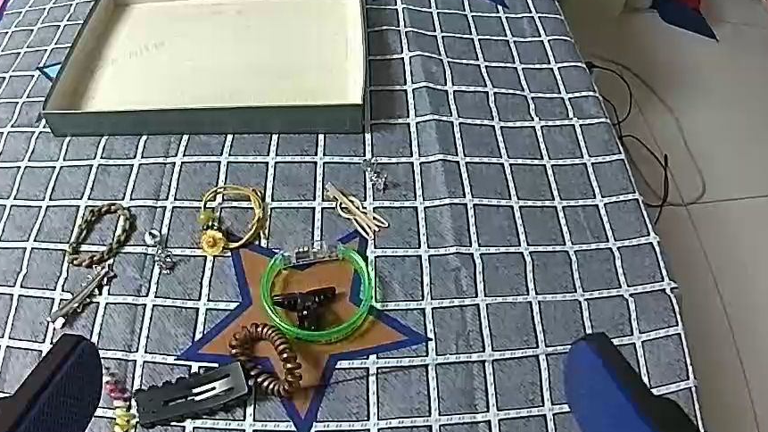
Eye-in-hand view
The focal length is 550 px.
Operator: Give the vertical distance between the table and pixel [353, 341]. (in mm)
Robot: 0 mm.
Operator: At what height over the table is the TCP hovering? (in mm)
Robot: 222 mm.
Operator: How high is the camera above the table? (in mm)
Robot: 348 mm.
